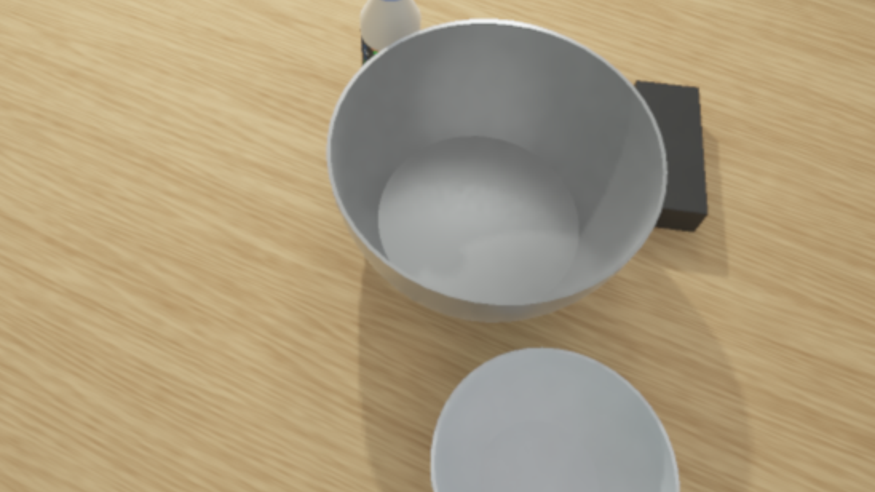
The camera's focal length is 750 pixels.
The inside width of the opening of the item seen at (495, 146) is 25.0 centimeters.
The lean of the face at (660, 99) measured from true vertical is 90°.
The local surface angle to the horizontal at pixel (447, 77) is 73°.
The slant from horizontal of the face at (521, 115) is 65°.
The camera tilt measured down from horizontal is 64°.
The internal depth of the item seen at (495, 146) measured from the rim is 11.7 centimeters.
